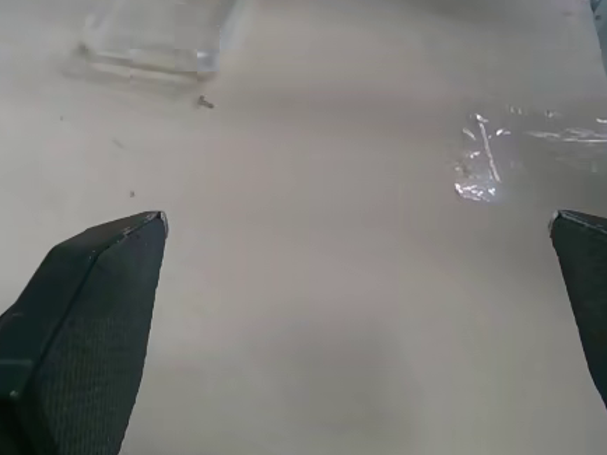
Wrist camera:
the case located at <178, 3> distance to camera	26.1 cm
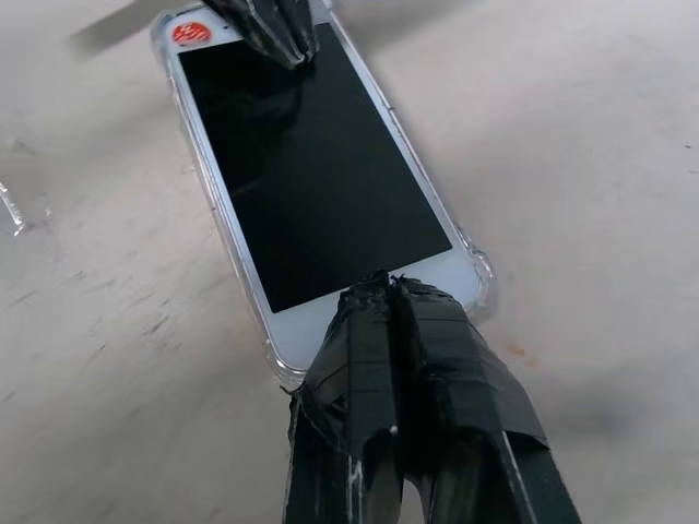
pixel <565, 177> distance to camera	12.0 cm
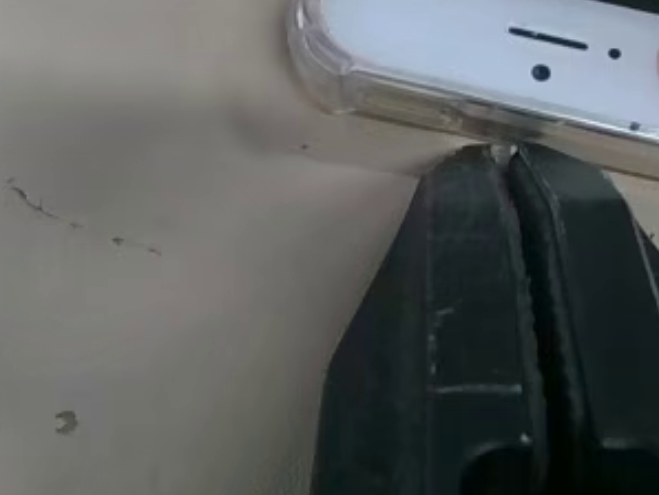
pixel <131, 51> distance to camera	11.0 cm
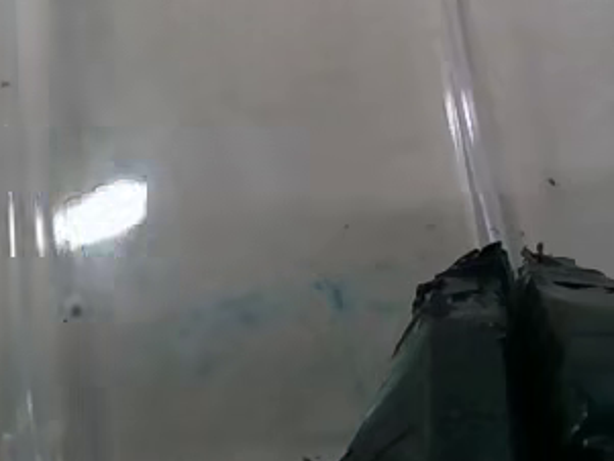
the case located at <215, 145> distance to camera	11.6 cm
